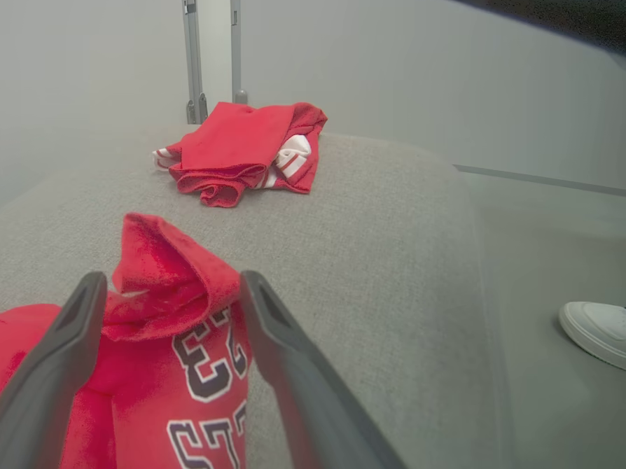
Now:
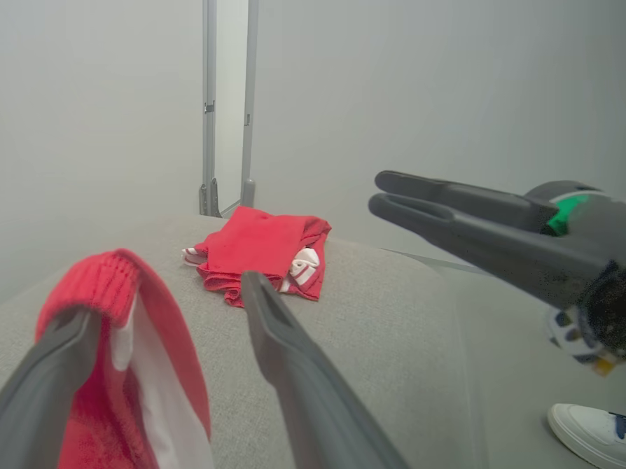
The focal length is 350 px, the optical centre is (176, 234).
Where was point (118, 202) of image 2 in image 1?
[95, 123]
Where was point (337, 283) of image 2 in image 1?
[333, 174]
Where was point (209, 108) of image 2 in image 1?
[189, 8]
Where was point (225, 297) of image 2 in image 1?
[201, 197]
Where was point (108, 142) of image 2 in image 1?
[75, 52]
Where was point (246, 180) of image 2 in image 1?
[238, 92]
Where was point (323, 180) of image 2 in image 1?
[321, 83]
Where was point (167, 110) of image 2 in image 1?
[140, 11]
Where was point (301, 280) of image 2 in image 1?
[289, 171]
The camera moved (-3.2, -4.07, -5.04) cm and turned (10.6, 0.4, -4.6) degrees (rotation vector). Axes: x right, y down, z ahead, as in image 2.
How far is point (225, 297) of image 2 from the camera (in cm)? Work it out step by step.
Match in image 1: (201, 197)
Lens distortion: small
Without the rotation = (201, 197) rotated by (-10.6, -0.4, 4.6) degrees = (199, 264)
Disparity in y = 264 - 297 = -33 px
Pixels from centre = 264 - 234 = 30 px
Depth = (focal length * move down - pixels from centre * move ahead) / disparity = (350 * (-4.07) - 30 * (-5.04)) / (-33) = (-1424.5 - (-151.2)) / (-33) = -1273.3 / (-33) = 38.6 cm
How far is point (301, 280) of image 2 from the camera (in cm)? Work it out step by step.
Match in image 1: (289, 171)
Lens distortion: small
Without the rotation = (289, 171) rotated by (-10.6, -0.4, 4.6) degrees = (287, 245)
Disparity in y = 245 - 280 = -35 px
Pixels from centre = 245 - 234 = 11 px
Depth = (focal length * move down - pixels from centre * move ahead) / disparity = (350 * (-4.07) - 11 * (-5.04)) / (-35) = (-1424.5 - (-55.44)) / (-35) = -1369.06 / (-35) = 39.1 cm
